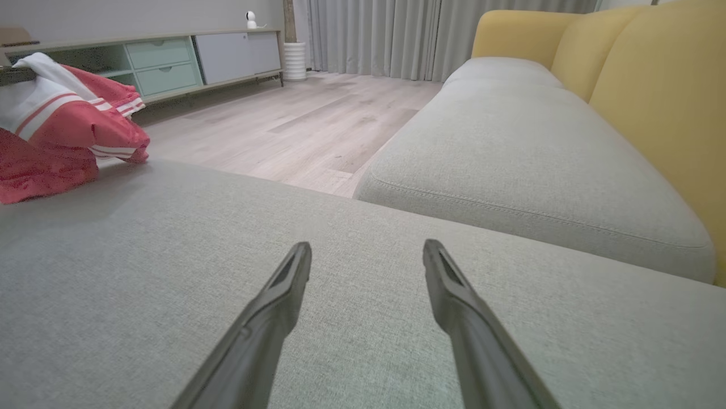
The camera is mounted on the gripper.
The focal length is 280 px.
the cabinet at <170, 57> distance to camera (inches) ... 69
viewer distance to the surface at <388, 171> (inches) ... 19
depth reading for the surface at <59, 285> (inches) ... 8
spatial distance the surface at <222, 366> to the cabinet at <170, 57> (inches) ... 93
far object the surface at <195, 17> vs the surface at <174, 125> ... surface at <195, 17>
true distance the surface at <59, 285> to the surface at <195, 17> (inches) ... 110
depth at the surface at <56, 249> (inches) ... 10
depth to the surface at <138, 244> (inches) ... 10
